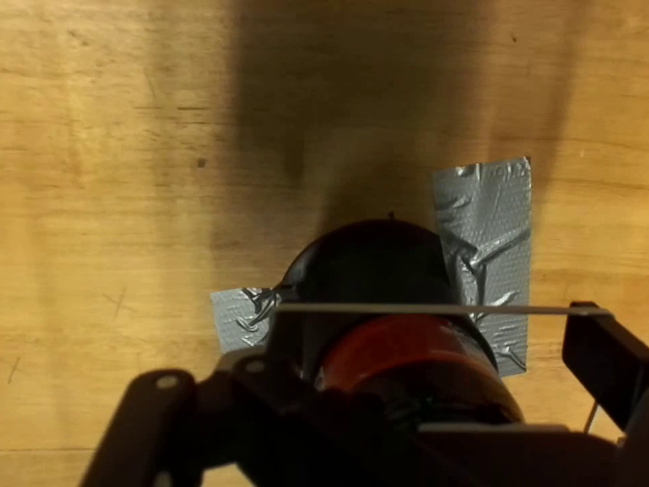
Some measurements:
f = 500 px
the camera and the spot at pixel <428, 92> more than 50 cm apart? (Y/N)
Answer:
N
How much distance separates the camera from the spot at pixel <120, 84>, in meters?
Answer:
Roughly 0.21 m
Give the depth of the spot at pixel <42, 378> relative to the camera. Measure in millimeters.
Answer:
Roughly 266 mm
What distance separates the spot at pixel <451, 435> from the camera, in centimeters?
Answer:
Roughly 9 cm
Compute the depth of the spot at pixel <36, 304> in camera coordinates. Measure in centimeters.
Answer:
Roughly 25 cm
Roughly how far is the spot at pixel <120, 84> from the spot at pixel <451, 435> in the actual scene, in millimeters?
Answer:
Roughly 195 mm
